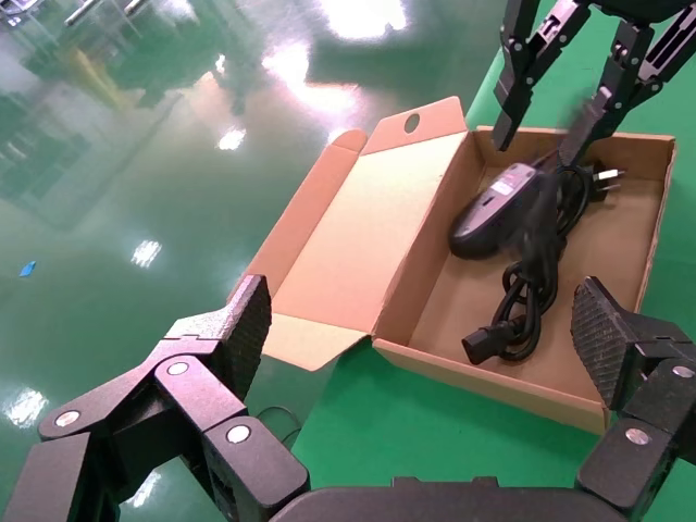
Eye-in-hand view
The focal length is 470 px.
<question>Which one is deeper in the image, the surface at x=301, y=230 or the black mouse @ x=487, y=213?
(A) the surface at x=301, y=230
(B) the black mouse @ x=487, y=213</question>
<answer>(A) the surface at x=301, y=230</answer>
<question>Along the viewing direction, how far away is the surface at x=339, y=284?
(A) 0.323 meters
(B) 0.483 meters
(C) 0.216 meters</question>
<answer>(B) 0.483 meters</answer>
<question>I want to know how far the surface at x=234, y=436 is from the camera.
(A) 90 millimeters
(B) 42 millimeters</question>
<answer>(A) 90 millimeters</answer>
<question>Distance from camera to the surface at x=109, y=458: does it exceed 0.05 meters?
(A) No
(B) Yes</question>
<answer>(B) Yes</answer>
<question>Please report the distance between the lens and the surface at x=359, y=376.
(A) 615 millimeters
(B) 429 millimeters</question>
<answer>(B) 429 millimeters</answer>
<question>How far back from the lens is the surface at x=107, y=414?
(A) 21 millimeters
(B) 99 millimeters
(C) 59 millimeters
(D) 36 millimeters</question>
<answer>(B) 99 millimeters</answer>
